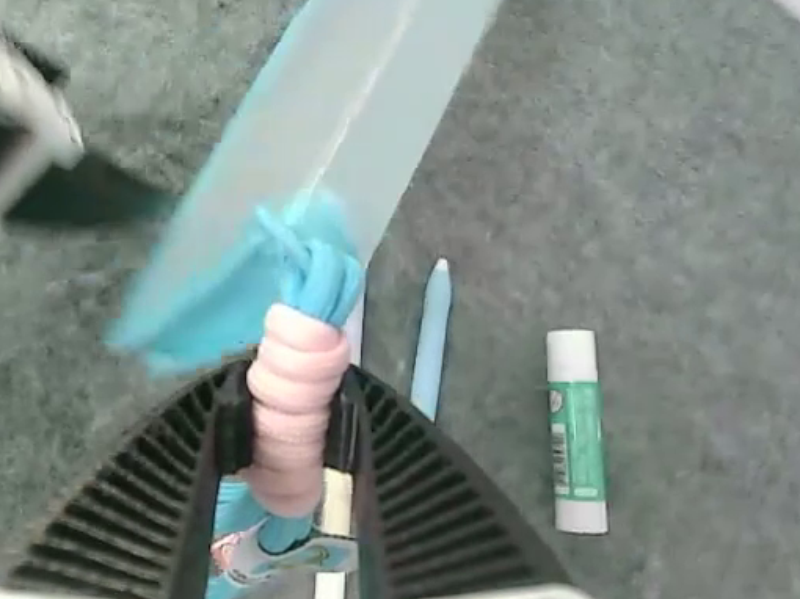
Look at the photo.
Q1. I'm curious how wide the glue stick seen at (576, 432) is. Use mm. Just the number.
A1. 20

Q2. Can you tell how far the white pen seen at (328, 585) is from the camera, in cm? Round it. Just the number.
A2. 26

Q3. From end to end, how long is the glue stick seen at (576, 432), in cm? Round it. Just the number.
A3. 8

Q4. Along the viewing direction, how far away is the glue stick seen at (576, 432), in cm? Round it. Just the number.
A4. 29

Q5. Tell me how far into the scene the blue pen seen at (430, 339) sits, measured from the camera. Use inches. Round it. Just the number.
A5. 12

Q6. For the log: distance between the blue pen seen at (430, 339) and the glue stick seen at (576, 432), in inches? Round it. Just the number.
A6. 3

